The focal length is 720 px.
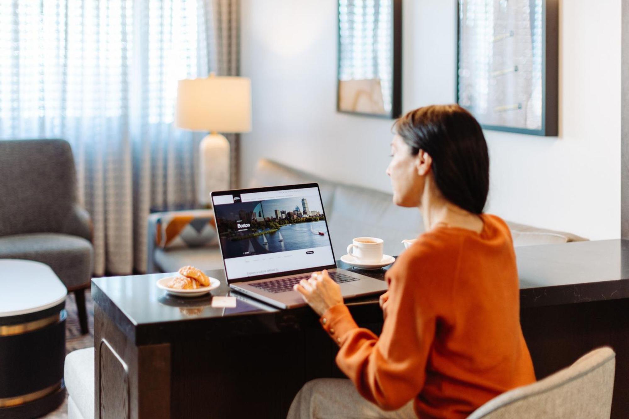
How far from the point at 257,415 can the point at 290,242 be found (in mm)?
396

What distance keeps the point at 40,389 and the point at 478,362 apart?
193 cm

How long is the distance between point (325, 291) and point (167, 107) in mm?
3813

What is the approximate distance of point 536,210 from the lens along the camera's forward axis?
8.28 ft

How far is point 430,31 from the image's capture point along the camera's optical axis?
121 inches

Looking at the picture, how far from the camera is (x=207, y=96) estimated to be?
422 centimetres

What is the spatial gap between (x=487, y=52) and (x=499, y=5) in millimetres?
175

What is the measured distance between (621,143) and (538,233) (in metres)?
0.42

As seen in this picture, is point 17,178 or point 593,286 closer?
point 593,286

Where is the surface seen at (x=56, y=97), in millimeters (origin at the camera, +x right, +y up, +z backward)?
(-1664, 722, -4637)

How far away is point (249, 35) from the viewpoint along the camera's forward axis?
16.4ft

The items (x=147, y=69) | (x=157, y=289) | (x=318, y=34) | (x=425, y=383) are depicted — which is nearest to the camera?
(x=425, y=383)

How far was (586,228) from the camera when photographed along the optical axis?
2299mm

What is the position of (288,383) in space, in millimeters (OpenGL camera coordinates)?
(-60, -404, -1663)

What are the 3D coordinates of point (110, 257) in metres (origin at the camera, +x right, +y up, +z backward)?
(-1.40, -0.33, -4.92)

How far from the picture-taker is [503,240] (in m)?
1.27

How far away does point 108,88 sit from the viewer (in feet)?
15.7

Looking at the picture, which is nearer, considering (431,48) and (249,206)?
(249,206)

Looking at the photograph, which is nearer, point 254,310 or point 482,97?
point 254,310

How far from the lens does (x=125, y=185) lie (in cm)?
486

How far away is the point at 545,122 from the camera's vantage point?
2.40 m

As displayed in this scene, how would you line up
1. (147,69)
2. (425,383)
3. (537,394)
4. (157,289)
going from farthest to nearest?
(147,69) > (157,289) > (425,383) > (537,394)

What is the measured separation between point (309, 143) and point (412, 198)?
2.97 m
